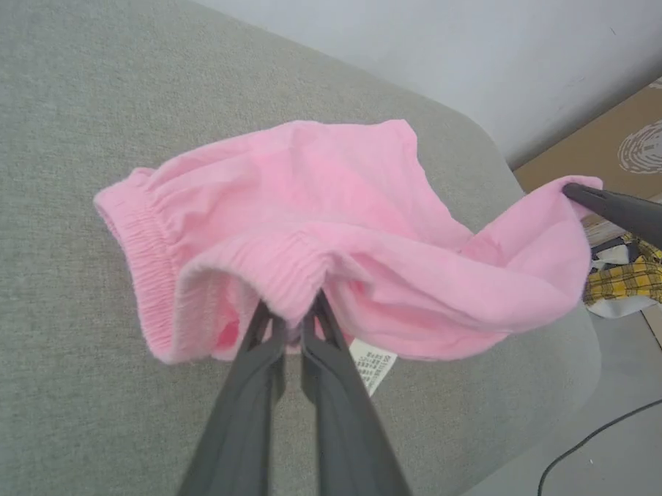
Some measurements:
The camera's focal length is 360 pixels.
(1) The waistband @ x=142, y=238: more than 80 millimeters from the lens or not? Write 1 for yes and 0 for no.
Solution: 1
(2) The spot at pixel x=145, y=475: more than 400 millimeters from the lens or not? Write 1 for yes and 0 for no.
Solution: 0
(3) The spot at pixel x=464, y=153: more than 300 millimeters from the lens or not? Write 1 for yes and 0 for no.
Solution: 1
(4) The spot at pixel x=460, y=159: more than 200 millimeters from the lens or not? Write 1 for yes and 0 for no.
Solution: 1
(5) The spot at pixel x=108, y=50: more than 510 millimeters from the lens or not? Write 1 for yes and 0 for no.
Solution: 0
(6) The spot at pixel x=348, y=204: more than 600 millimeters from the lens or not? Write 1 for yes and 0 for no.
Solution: 0
